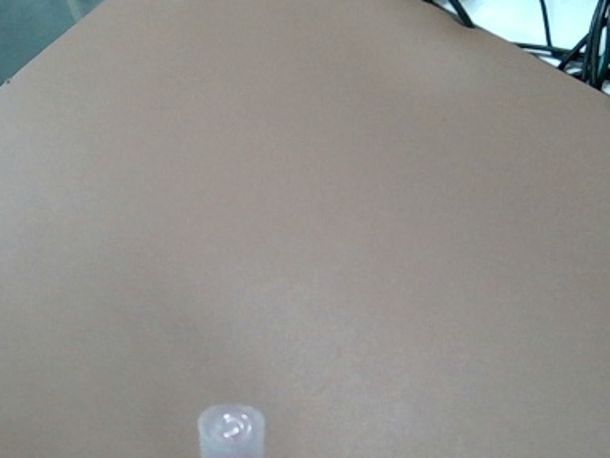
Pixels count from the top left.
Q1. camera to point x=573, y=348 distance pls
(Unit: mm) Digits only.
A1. 422

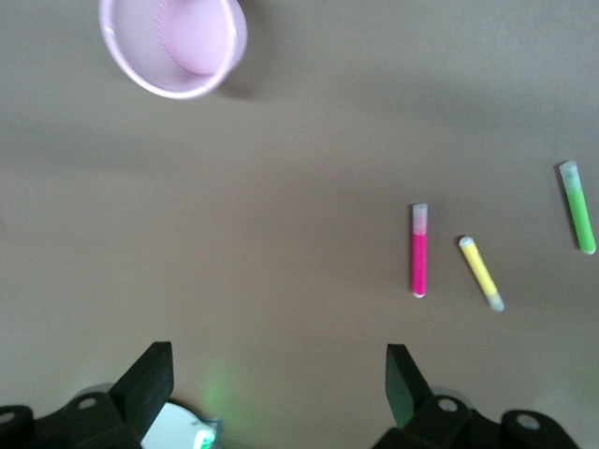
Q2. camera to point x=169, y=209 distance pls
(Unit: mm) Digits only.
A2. 421

